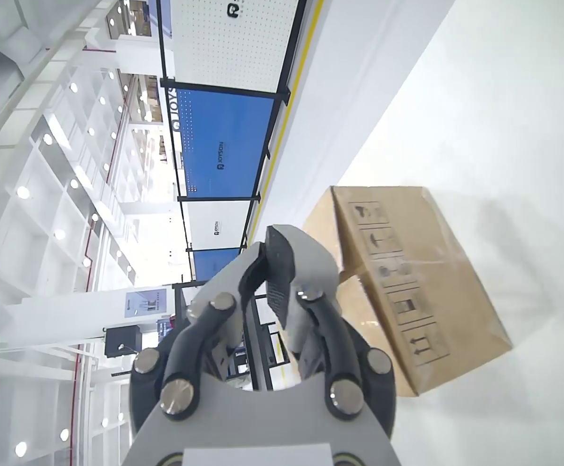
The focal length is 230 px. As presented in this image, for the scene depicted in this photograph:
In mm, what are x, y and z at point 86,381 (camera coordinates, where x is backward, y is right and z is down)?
(-4120, -3910, 2995)

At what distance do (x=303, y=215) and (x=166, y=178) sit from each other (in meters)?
5.19

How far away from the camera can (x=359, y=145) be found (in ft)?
4.46

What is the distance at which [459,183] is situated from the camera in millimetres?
295

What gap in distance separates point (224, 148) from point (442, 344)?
2781 millimetres

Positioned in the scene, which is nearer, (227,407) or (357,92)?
(227,407)

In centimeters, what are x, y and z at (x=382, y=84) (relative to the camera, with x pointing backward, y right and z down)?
(-116.1, 51.3, -75.0)

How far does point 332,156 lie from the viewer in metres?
1.64

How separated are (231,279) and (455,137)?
13.65 inches

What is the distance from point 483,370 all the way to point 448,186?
0.24 m

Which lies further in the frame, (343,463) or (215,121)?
(215,121)

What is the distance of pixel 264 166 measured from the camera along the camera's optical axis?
319.8cm

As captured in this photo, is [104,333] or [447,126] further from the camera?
[104,333]

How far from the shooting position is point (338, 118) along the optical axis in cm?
154.4

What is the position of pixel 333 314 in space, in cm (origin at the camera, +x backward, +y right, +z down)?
(-7.8, 1.7, 2.9)

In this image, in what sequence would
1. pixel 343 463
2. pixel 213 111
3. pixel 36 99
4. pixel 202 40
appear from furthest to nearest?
pixel 36 99, pixel 213 111, pixel 202 40, pixel 343 463

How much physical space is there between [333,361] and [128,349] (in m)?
4.50

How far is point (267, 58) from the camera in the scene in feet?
6.41

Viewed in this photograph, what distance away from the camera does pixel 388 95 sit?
1.14 m

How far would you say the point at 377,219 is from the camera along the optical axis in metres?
0.28

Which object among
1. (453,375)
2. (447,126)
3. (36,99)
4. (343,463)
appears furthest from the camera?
(36,99)

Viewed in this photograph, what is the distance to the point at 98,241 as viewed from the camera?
5.13 meters

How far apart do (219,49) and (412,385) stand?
2.37 metres
